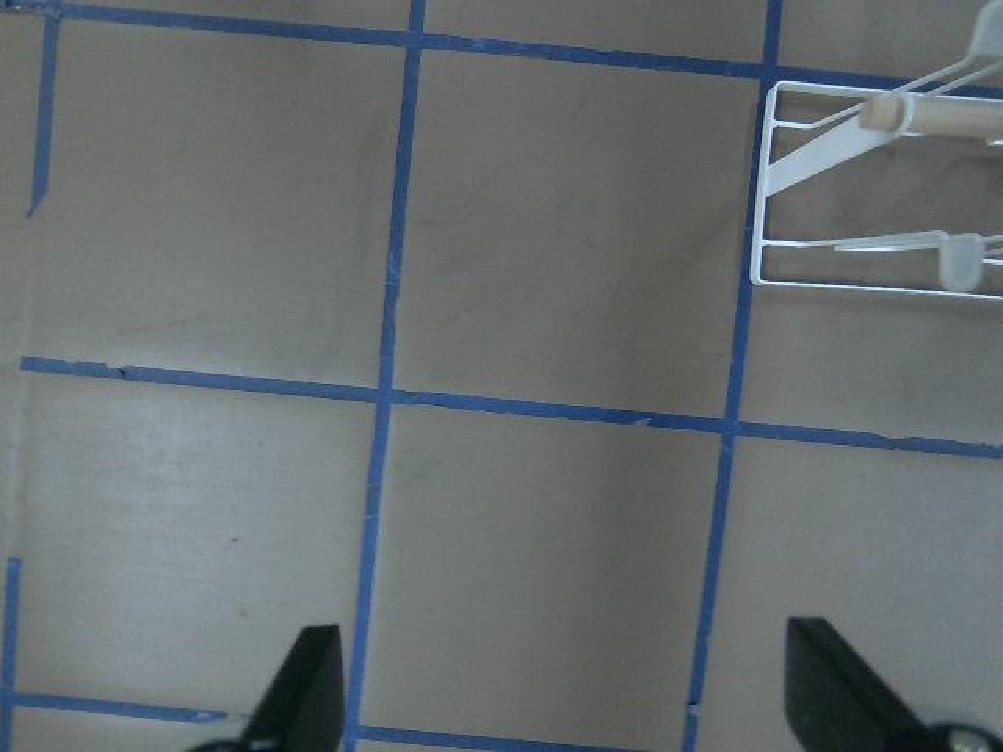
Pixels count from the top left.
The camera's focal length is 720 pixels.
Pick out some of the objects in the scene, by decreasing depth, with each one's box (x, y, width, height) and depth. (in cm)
white wire rack: [751, 0, 252, 299], 31.4 cm
wooden cylinder: [860, 94, 143, 47], 31.3 cm

